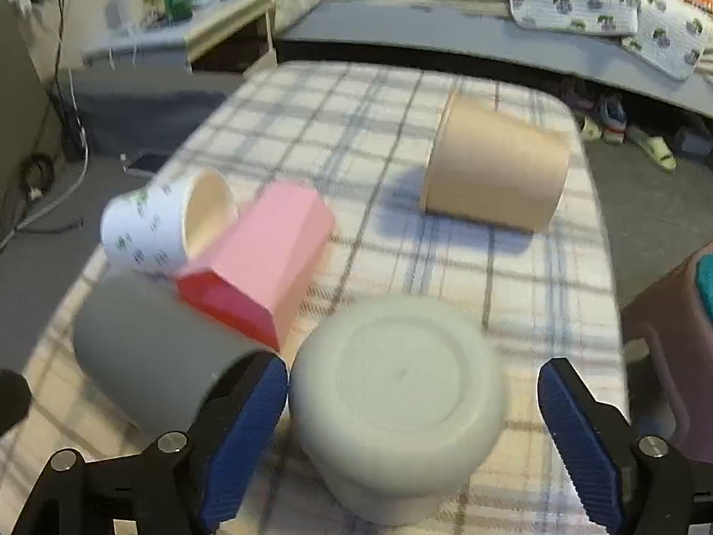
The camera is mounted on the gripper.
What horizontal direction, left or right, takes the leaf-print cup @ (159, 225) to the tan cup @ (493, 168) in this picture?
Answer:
right
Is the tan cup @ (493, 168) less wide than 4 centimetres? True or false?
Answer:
false
